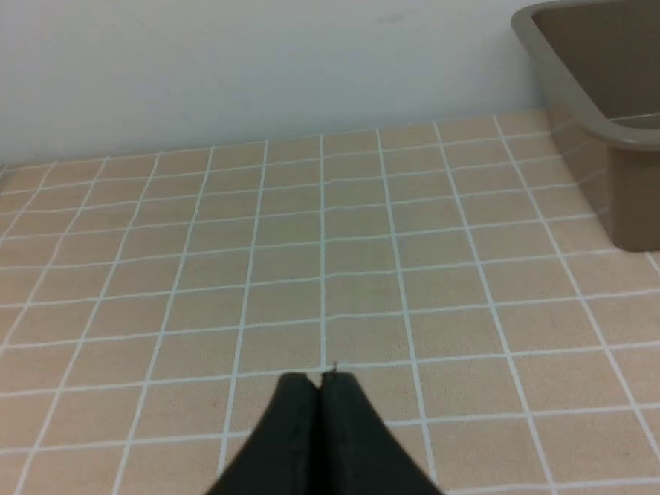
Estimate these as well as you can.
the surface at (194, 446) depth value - 31.7 cm
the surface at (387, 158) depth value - 53.0 cm
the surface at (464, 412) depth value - 31.8 cm
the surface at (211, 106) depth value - 57.0 cm
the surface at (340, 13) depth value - 52.3 cm
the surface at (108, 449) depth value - 32.1 cm
